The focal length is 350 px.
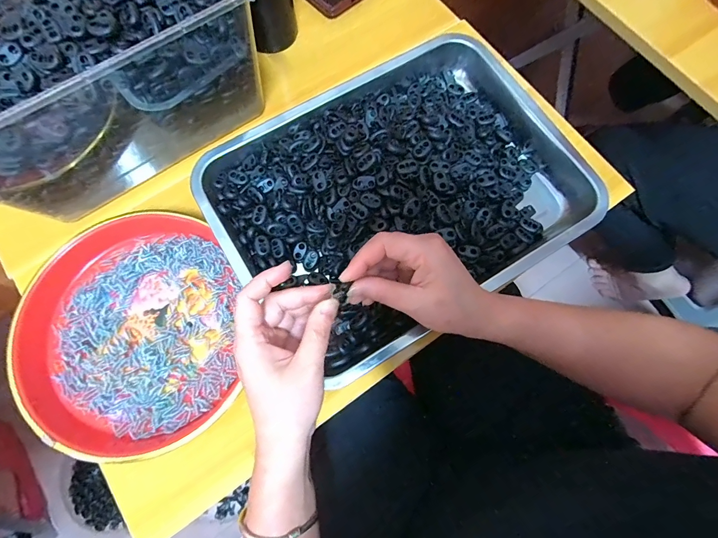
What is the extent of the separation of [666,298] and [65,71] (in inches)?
45.73

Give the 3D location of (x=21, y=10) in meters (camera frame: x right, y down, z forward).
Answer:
(-0.295, -0.226, 0.308)

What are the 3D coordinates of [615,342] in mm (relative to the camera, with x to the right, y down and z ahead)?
(210, 60, 288)

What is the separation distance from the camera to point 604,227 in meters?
0.720

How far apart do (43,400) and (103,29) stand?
323 millimetres

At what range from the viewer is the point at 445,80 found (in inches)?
16.92

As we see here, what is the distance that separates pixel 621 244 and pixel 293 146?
28.15 inches

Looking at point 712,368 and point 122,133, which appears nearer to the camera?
point 712,368

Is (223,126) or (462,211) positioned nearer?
(462,211)

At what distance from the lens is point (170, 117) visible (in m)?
0.340

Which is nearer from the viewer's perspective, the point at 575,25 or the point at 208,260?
the point at 208,260

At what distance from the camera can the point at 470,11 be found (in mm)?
874

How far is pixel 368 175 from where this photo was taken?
0.338m

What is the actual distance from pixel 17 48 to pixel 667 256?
39.23 inches

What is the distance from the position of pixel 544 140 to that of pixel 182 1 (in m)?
0.389

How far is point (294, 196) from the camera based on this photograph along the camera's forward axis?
1.165 ft

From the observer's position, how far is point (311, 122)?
391 millimetres

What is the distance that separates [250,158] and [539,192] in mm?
325

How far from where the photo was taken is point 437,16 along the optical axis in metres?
0.497

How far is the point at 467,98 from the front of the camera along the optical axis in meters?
0.414

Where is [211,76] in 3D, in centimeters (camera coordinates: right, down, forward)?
(-14.1, -18.4, 33.5)

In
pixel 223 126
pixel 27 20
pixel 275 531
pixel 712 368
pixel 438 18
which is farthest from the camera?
pixel 438 18

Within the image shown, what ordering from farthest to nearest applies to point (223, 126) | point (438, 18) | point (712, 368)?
point (438, 18)
point (223, 126)
point (712, 368)
